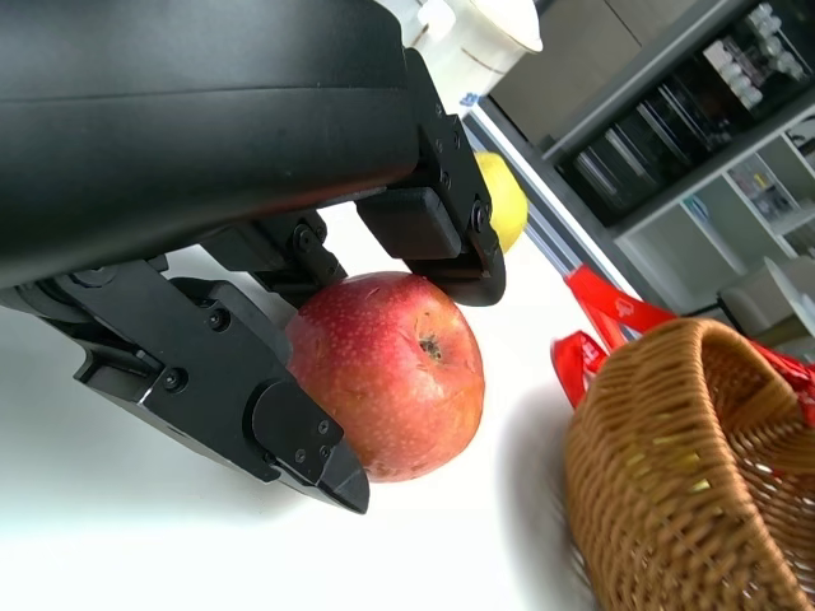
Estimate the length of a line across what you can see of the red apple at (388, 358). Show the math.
Physical span ≈ 6.1 cm
Edge pixels: (334, 286), (459, 453)
Span in pixels = sqrt((459 - 334)^2 + (453 - 286)^2) = 209 px
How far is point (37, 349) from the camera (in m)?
0.13
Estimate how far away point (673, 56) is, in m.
2.95
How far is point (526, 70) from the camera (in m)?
3.33
